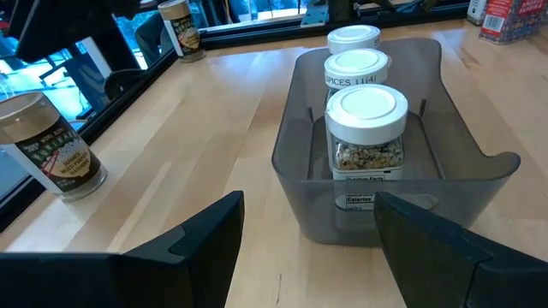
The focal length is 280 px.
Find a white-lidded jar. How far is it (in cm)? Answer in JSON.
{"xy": [356, 37], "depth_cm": 23.0}
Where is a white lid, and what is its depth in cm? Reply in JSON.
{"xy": [366, 109], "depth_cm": 15.3}
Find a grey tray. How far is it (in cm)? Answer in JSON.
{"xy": [449, 169], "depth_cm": 24.3}
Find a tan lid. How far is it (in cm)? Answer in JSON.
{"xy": [29, 114], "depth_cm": 25.4}
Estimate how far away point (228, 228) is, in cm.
8.4
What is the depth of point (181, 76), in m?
0.534
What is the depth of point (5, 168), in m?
0.366
